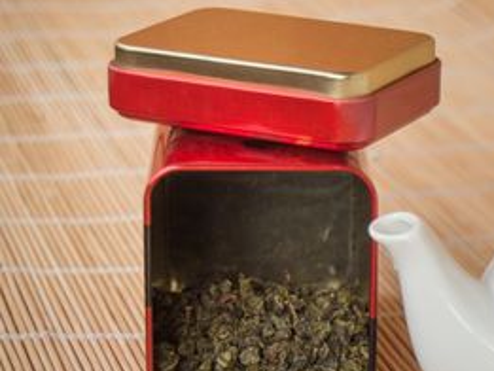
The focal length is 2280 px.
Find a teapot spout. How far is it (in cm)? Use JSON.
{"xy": [447, 320], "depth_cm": 78.1}
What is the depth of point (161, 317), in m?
0.850
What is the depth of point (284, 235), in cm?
87.5
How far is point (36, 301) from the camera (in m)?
0.957
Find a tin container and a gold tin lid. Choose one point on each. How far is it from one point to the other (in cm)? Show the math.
Tin container: pixel (275, 76), depth ≈ 79.6 cm
Gold tin lid: pixel (277, 50), depth ≈ 81.8 cm
Offset in the image plane ≈ 1.2 cm
Depth offset = 81.8 - 79.6 = 2.2 cm
Total distance = √(offset in the image plane² + depth offset²) = √(1.2² + 2.2²) = 2.5 cm
